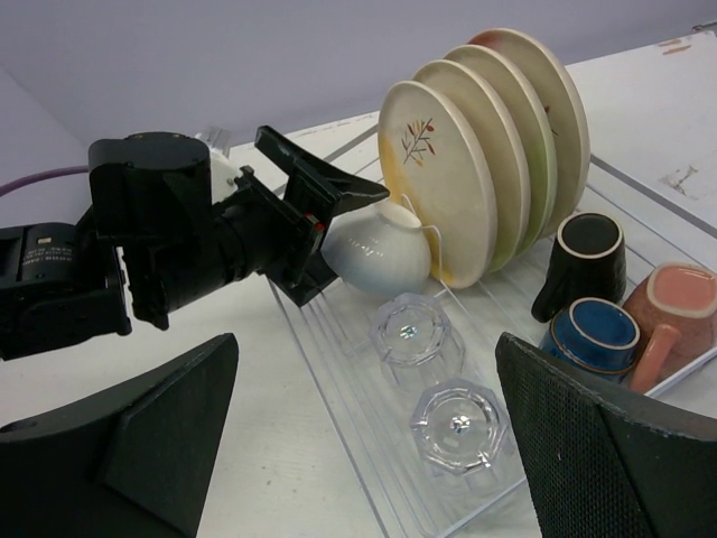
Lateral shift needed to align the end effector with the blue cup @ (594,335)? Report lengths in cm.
Right: 16.5 cm
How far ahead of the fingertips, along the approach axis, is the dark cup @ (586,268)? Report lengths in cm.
15.2 cm
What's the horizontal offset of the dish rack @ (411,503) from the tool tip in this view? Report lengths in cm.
Right: 4.0 cm
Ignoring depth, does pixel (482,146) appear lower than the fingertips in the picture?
No
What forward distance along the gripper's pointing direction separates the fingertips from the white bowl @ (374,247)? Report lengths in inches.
8.2 in
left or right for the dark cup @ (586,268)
Right
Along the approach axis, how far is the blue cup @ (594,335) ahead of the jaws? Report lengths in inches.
3.5 in
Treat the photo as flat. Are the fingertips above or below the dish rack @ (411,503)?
Above
